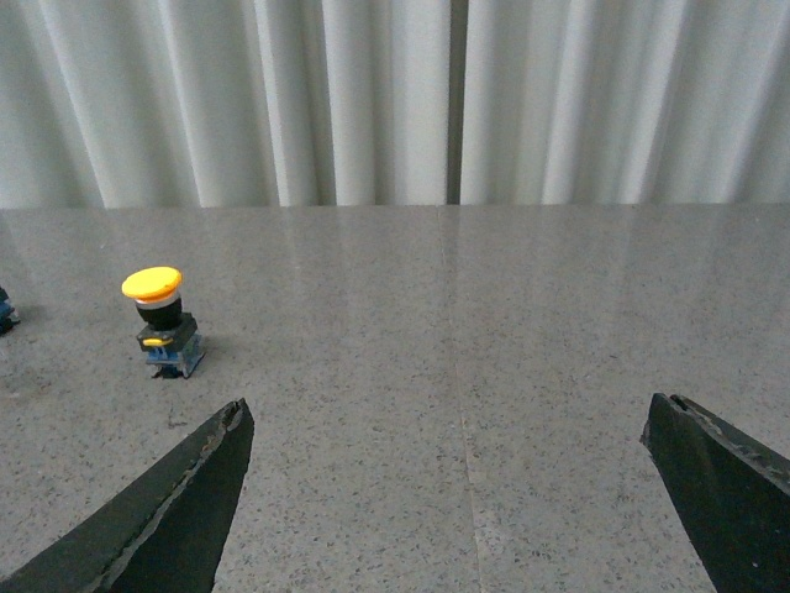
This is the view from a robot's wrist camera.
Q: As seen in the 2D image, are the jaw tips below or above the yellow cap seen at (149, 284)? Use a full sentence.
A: The jaw tips appear below the yellow cap seen at (149, 284) in the 2D image.
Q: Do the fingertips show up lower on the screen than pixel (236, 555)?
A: No.
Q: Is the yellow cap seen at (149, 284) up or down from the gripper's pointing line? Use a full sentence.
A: To aim directly at the yellow cap seen at (149, 284), the end effector must shift, in its own frame, down.
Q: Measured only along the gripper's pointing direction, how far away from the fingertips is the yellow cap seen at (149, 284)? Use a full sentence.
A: Along the tool axis, the yellow cap seen at (149, 284) sits beyond the tool tip by 220 millimeters.
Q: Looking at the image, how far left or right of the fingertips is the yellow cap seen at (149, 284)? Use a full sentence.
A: Measured left/right from the fingertips, the yellow cap seen at (149, 284) sits 177 millimeters left.
